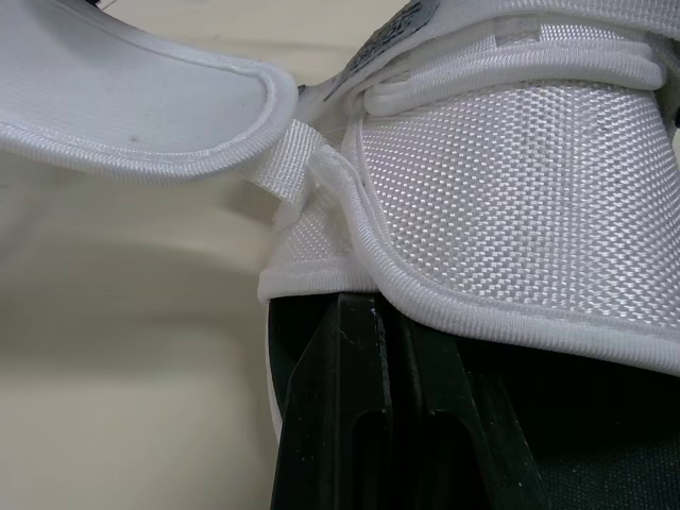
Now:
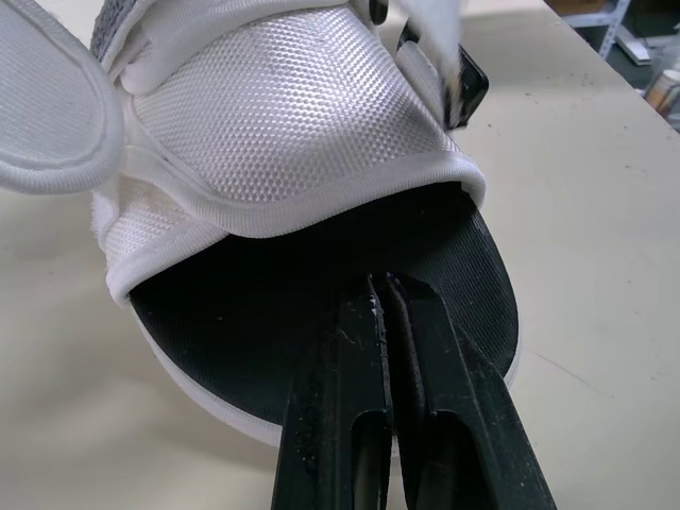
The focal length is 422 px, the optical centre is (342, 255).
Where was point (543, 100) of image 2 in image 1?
out of view
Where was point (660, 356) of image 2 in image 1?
out of view
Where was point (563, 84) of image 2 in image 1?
out of view
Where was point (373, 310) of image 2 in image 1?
on the gripper
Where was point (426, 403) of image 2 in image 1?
on the gripper
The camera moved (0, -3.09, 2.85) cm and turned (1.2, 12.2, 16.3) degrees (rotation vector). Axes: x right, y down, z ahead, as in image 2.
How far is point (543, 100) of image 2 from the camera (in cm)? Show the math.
Same point in image 1: out of view, so can't triangulate
Depth by eye ~ 19.5 cm
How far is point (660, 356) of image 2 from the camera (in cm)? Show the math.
Same point in image 1: out of view, so can't triangulate
Depth by eye ~ 11.4 cm
